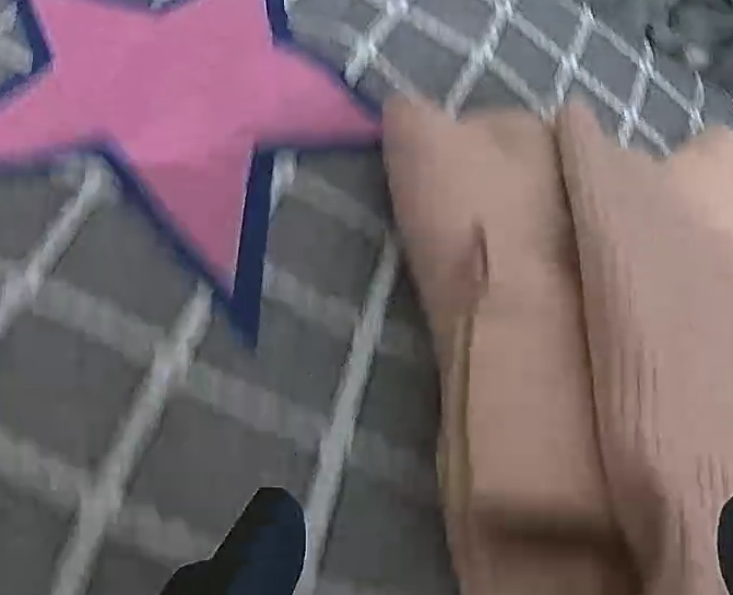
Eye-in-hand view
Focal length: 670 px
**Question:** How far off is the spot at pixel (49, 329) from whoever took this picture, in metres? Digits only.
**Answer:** 0.142

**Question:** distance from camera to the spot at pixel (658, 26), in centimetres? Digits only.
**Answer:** 35.3

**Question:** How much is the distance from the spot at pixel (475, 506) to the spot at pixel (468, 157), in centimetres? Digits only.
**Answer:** 11.3

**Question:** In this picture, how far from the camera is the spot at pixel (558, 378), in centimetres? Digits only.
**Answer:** 15.1

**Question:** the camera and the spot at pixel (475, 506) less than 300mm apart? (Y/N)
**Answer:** Y

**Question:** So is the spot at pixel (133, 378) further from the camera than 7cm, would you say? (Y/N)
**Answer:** Y

